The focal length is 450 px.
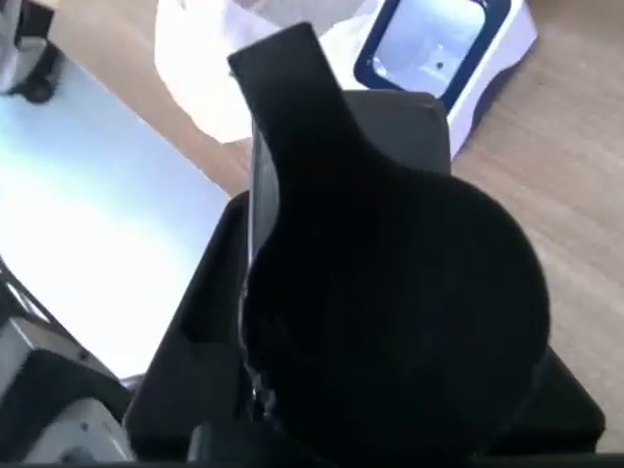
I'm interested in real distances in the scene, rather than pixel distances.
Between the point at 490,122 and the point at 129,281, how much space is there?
5.281ft

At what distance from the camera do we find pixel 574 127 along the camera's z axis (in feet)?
1.060

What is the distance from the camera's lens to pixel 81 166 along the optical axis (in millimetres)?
1904

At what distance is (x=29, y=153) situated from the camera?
6.950 feet

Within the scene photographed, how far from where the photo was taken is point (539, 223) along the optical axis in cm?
33.1

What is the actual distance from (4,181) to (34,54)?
79.3 centimetres

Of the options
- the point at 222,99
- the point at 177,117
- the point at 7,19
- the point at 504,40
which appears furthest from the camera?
the point at 7,19

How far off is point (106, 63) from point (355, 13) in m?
0.384

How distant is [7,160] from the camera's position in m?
2.220

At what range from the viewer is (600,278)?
31.1 cm

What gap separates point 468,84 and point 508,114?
0.213ft

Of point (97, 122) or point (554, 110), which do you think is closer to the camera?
point (554, 110)

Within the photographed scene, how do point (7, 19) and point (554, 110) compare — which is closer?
point (554, 110)

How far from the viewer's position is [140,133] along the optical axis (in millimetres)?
1725

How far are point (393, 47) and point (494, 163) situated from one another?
0.117 m

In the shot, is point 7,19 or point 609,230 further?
point 7,19

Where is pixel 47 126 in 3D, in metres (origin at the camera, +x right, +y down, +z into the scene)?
(-1.264, -0.514, 2.057)

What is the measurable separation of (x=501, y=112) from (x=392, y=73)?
0.091 meters

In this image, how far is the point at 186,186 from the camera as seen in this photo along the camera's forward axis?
1581 millimetres

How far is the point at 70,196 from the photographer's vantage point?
1.930m

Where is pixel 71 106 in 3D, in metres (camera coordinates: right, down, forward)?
(-1.091, -0.582, 1.963)

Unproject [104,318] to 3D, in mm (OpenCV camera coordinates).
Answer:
(-831, 337, 1751)

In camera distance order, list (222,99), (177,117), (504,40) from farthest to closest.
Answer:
(177,117) → (222,99) → (504,40)
